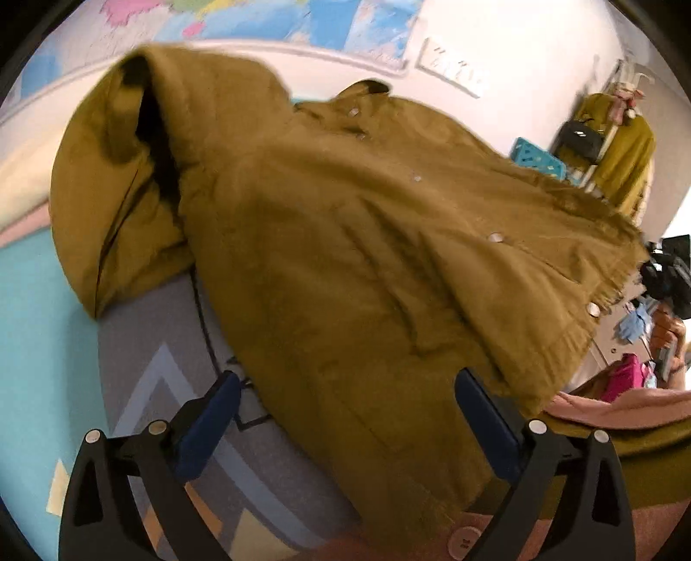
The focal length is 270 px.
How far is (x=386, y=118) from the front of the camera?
0.39 meters

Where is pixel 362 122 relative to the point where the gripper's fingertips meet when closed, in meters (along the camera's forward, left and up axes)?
(0.239, -0.034, 0.320)

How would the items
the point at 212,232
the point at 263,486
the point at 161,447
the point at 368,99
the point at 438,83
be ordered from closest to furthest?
the point at 161,447 < the point at 263,486 < the point at 212,232 < the point at 368,99 < the point at 438,83

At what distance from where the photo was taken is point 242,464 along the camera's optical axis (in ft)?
0.35

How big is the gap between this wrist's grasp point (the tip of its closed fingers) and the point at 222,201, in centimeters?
12.1

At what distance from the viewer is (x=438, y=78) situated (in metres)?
0.46

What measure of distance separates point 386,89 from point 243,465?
0.57 m

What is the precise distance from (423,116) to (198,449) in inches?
22.39

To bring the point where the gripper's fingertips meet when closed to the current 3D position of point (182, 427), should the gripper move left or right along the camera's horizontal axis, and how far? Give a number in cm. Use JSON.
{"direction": "left", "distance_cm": 4.8}

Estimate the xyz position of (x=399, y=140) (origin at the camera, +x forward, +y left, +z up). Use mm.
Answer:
(388, -98, 265)

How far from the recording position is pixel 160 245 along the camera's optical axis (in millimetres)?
144

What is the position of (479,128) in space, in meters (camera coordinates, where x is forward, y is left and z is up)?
(0.629, -0.428, 0.524)

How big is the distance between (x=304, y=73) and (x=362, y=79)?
0.13 metres

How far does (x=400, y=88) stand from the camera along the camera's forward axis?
17.98 inches

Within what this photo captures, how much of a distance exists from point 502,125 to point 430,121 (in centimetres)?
49.6

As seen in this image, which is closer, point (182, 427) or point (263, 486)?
point (182, 427)

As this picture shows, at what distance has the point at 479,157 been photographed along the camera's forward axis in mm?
401

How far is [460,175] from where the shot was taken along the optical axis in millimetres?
341

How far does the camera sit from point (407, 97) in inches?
18.94

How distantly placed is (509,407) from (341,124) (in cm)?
43.1

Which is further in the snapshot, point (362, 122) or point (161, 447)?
point (362, 122)

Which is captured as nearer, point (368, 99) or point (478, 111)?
point (368, 99)

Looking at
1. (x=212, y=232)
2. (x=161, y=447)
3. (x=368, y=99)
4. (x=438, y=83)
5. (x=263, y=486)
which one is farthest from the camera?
(x=438, y=83)

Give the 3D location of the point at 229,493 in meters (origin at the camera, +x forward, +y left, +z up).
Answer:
(0.096, 0.055, -0.097)

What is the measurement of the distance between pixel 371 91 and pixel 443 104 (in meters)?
0.28

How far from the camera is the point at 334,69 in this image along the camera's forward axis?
374 mm

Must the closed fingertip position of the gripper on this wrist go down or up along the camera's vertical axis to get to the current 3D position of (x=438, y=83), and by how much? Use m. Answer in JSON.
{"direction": "up", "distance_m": 0.561}
